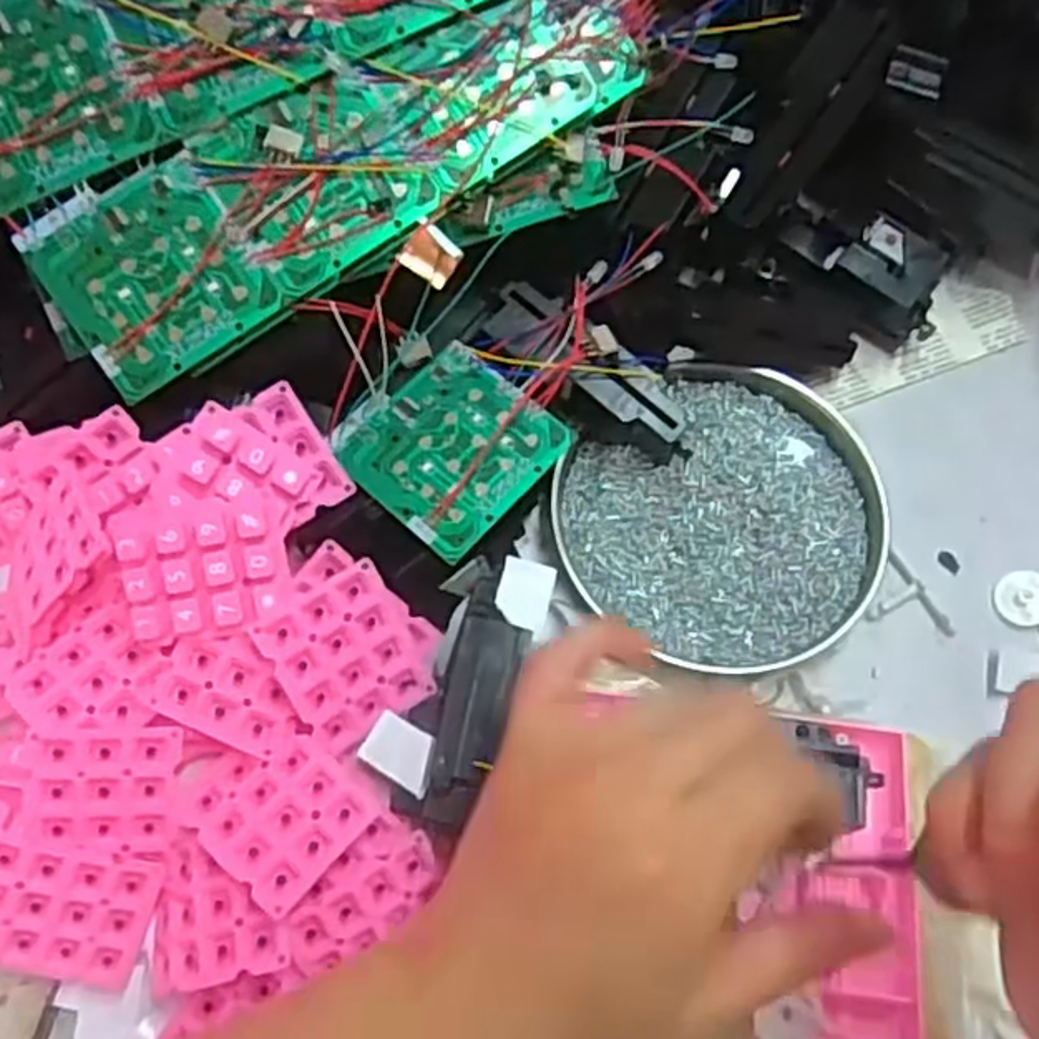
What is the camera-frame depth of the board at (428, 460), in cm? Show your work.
Edges: (512, 383), (386, 511)
Actual size across the line of sight ≈ 7.1 cm
Size in pixels = √((512 − 386)² + (511 − 383)²) = 180 px
Focal length ≈ 970 px
Depth = focal length × actual size / size in pixels = 970 × 7.1 / 180 = 38.3 cm
